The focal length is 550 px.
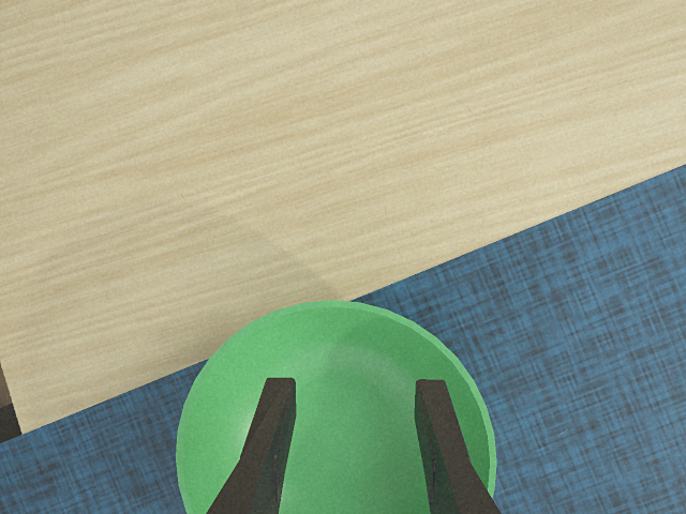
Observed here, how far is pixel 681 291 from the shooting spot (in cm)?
28.7

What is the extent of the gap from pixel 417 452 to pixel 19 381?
8.95 inches

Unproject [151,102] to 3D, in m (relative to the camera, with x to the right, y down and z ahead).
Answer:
(-0.106, -0.085, 0.302)

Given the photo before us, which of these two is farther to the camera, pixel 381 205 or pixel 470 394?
pixel 381 205

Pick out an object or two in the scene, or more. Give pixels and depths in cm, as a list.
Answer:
- bowl (334, 409): 29.6 cm

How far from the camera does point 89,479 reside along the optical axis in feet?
1.019

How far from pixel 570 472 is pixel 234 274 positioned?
0.692 ft

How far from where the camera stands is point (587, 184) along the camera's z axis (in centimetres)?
28.9

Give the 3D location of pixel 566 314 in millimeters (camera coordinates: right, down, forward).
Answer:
(119, 30, 291)

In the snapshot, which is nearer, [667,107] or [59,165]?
[667,107]

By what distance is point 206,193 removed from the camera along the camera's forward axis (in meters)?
0.302

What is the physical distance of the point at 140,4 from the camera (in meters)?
0.301

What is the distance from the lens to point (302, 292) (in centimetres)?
30.0

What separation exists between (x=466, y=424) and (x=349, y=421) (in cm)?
6.4

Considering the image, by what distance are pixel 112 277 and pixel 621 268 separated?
0.277 metres

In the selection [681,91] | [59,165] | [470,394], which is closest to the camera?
[470,394]

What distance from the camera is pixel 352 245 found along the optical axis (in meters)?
0.298

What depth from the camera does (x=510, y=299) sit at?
0.293 metres
